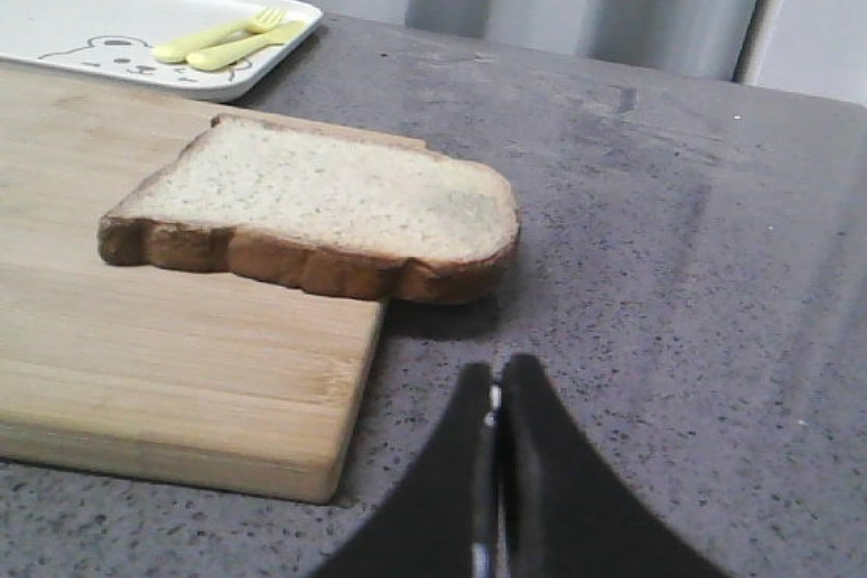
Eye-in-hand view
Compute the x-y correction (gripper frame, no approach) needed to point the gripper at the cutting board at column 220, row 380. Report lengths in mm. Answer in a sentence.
In the tool frame, pointing the fingers straight at the cutting board at column 220, row 380 calls for a shift of 80 millimeters left and 50 millimeters down.
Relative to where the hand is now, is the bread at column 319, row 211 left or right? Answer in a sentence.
The side of the gripper that the bread at column 319, row 211 is on is the left.
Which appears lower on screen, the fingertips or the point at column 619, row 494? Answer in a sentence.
In the picture, the point at column 619, row 494 appears lower than the fingertips.
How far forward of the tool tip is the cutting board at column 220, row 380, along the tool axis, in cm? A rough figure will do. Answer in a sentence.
The forward distance from the fingertips along the approach axis to the cutting board at column 220, row 380 is 9 centimeters.
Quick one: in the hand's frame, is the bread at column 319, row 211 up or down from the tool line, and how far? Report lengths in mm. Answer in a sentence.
The TCP, moving up or down in the gripper frame to center on the bread at column 319, row 211, needs to go 30 millimeters down.
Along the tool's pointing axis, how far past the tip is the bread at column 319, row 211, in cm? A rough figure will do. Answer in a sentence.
Along the gripper's pointing direction, the bread at column 319, row 211 lies ahead of the fingertips by 17 centimeters.
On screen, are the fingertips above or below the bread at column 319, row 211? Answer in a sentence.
The fingertips appear below the bread at column 319, row 211 in the shot.
